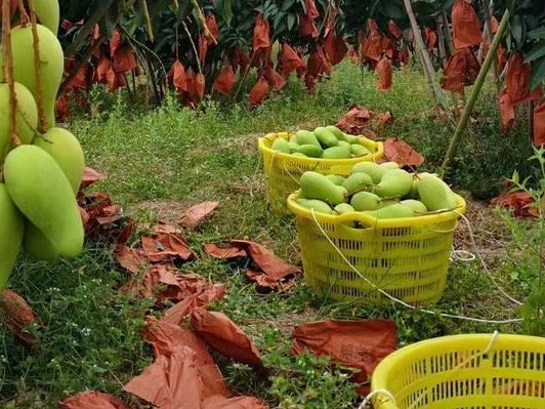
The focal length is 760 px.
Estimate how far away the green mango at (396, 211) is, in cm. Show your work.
Edges: (374, 212), (414, 210)
Real span ~ 12.9 cm
Span in the image = sqrt((414 - 374)**2 + (212 - 210)**2) = 40 px
Distance from the camera = focal length * real span / span in the image = 760 * 12.9 / 40 = 245.1 cm
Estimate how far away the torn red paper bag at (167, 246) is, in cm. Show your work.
Edges: (141, 250), (192, 250)
Real span ~ 19.0 cm
Span in the image = 192 - 141 = 51 px
Distance from the camera = focal length * real span / span in the image = 760 * 19.0 / 51 = 283.1 cm
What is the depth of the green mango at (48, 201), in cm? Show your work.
Edges: (13, 149), (81, 251)
Real span ~ 11.1 cm
Span in the image = sqrt((81 - 13)**2 + (251 - 149)**2) = 123 px
Distance from the camera = focal length * real span / span in the image = 760 * 11.1 / 123 = 68.6 cm
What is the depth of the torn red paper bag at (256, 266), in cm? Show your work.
Edges: (212, 242), (284, 288)
Real span ~ 31.6 cm
Span in the image = sqrt((284 - 212)**2 + (288 - 242)**2) = 85 px
Distance from the camera = focal length * real span / span in the image = 760 * 31.6 / 85 = 282.5 cm
